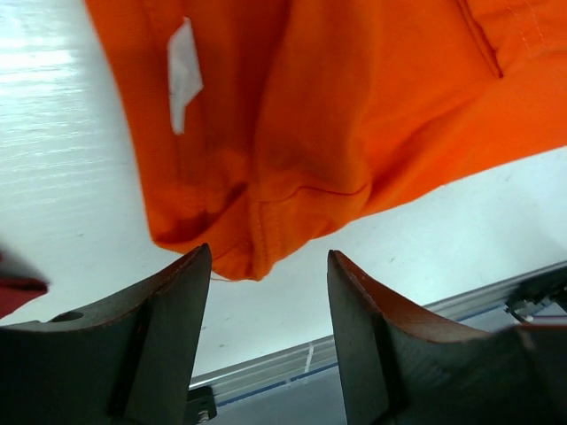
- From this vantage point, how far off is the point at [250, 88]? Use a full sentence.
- The distance from the camera to the point at [250, 88] is 14.4 centimetres.
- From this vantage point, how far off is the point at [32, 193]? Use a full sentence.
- The distance from the camera to the point at [32, 193] is 14.7 centimetres.
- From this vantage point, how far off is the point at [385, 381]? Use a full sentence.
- The distance from the camera to the point at [385, 381] is 6.9 centimetres.
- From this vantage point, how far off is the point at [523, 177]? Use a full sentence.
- The distance from the camera to the point at [523, 177] is 27.4 centimetres.
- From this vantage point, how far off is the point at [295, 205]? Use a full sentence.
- The distance from the camera to the point at [295, 205] is 17.8 centimetres.
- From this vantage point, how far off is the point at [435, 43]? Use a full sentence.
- The distance from the camera to the point at [435, 43] is 15.5 centimetres.
